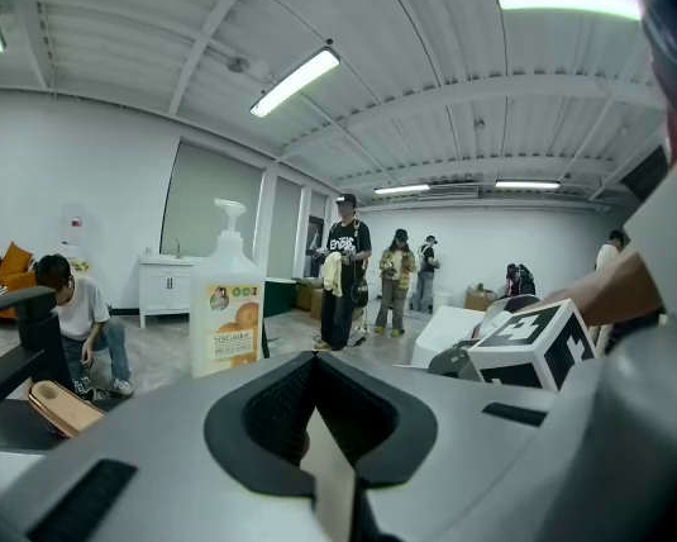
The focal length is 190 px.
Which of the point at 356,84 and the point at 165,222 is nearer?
the point at 356,84

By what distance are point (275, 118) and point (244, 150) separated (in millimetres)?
867

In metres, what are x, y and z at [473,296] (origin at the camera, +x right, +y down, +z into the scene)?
(2.543, 0.509, 3.260)

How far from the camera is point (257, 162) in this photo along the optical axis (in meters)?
2.817

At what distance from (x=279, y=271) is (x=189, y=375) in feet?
8.668

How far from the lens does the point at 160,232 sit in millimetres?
1841

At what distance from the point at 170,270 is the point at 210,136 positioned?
81.69 inches

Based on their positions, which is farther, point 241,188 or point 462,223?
point 462,223

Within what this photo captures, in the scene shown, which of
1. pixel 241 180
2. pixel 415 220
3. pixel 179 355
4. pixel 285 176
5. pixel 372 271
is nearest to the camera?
pixel 179 355

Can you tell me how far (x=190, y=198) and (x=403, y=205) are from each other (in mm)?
4340

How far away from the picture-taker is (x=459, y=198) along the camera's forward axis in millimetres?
3640

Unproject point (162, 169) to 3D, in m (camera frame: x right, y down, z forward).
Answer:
(-2.279, -1.324, 1.683)

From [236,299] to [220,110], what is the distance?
2.992m

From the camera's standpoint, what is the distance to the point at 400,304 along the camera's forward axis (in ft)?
8.498

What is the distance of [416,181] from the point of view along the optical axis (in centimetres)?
374.7

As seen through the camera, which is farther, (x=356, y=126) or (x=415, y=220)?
(x=415, y=220)

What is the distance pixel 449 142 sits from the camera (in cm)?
230.6

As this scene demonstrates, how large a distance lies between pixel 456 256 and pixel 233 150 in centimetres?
484.8

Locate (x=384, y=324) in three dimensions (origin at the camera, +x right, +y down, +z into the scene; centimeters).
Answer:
(66.2, 77.8, 272.2)

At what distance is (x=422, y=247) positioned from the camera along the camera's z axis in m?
4.114

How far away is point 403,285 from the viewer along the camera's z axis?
8.270 ft

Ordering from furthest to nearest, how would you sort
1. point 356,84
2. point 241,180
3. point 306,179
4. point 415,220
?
1. point 415,220
2. point 306,179
3. point 241,180
4. point 356,84

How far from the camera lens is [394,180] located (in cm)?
346.2
